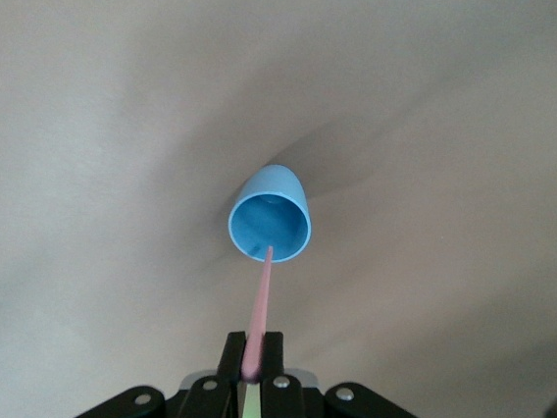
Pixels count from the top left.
(1) Point to a chopstick, then give the depth in inches. If it isn't there, say "null".
Solution: (x=261, y=298), 7.9 inches
(2) Tell me the distance from the camera to the cup. If it isn't there, say "null".
Solution: 15.7 inches.
